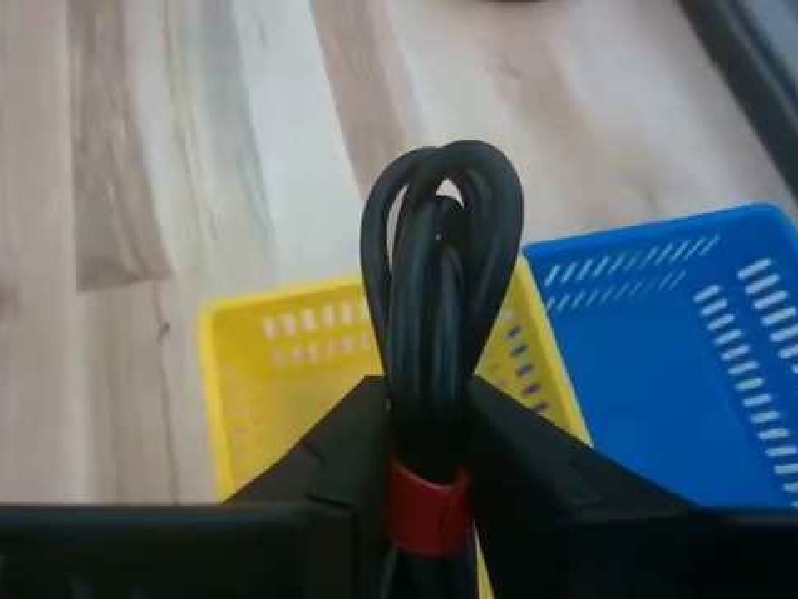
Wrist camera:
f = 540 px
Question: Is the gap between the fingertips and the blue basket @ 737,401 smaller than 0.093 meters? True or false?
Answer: False

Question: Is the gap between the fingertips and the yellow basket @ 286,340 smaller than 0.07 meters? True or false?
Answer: False

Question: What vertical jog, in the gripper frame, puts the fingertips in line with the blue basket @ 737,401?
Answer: Down: 0.066 meters

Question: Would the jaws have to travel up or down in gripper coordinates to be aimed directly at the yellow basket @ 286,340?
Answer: Down

